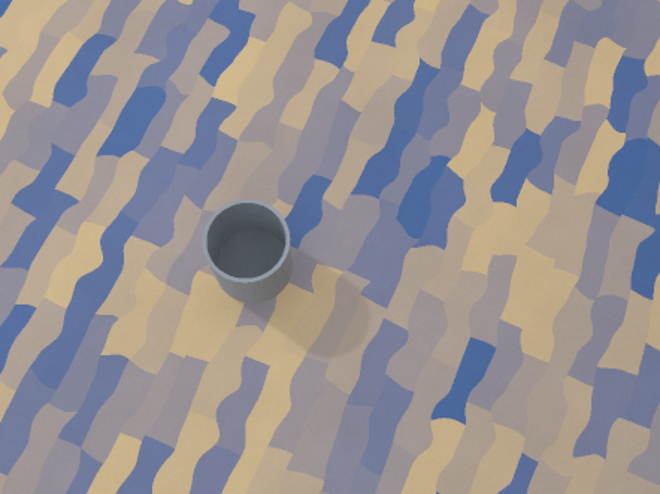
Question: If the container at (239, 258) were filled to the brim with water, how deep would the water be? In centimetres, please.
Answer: About 3.5cm

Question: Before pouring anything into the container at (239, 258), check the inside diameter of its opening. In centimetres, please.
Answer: About 3.3cm

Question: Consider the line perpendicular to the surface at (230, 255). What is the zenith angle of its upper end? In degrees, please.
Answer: About 0°

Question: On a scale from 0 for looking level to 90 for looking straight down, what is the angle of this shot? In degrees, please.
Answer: About 73°

